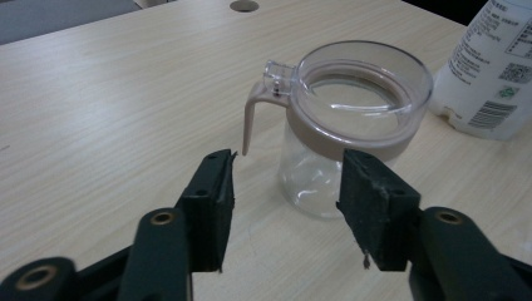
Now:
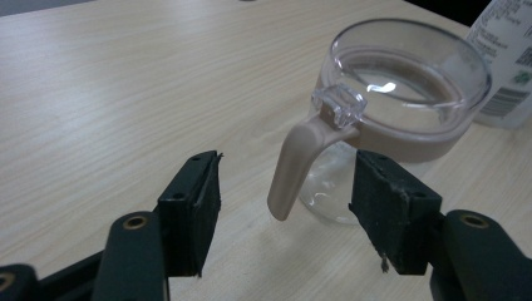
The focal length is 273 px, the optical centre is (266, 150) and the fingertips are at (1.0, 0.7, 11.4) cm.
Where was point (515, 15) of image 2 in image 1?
[495, 32]
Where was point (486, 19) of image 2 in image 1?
[469, 34]
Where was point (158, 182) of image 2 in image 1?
[171, 186]
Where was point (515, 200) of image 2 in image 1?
[499, 212]
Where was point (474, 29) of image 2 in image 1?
[460, 43]
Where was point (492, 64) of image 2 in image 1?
[476, 79]
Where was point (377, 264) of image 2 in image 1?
[359, 260]
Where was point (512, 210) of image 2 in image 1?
[497, 220]
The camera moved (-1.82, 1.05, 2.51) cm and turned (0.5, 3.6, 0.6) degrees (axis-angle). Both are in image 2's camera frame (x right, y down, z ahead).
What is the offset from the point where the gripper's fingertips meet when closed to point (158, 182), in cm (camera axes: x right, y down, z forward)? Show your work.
Same point in image 1: (171, 186)
Lens distortion: small
With the camera's turn undone = (171, 186) rotated by (-0.5, -3.6, -0.6) degrees = (152, 190)
Disparity in y = 190 − 182 = 8 px, too small to triangulate
Depth ≈ 20.0 cm
Right of the camera = (x − centre x) × depth ÷ focal length = (158 − 266) × 20.0 ÷ 273 = -7.9 cm
Down from the camera = (y − centre y) × depth ÷ focal length = (182 − 150) × 20.0 ÷ 273 = 2.3 cm
From the fingertips = (right, down, depth) − fingertips = (-7.9, 2.3, 20.0) − (1.0, 0.7, 11.4) = (-8.9, 1.6, 8.6) cm
Between the fingers? no
